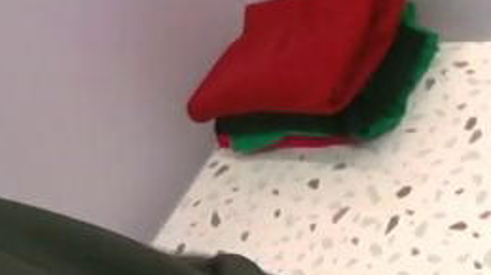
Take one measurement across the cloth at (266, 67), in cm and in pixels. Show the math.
Real size: about 28.3 cm
Opposite edges: (195, 92), (399, 21)
Apparent size = sqrt((399 - 195)^2 + (92 - 21)^2) = 216 px
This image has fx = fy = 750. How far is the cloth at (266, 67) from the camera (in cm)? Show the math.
Depth = focal length * real size / apparent size = 750 * 28.3 / 216 = 98.3 cm
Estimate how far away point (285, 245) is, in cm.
89.7
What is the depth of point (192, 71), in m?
1.109
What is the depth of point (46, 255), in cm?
23.7
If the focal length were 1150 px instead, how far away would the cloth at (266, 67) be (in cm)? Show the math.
Depth = focal length * real size / apparent size = 1150 * 28.3 / 216 = 150.7 cm
